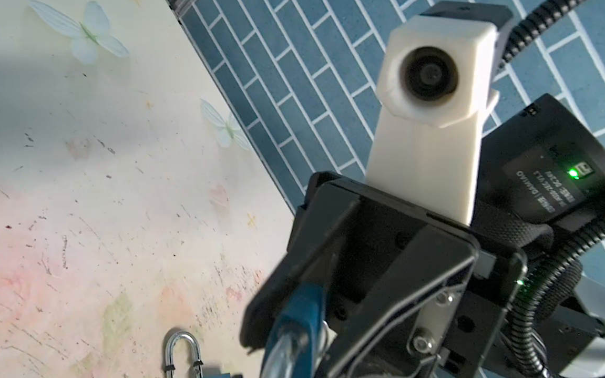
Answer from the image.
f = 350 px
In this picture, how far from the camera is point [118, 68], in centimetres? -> 42 cm
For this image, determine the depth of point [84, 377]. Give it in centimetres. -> 26 cm
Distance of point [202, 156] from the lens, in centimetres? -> 49 cm
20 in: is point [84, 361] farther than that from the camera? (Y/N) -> N
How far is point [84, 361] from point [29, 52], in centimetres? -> 29 cm
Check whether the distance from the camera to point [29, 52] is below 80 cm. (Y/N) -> Y
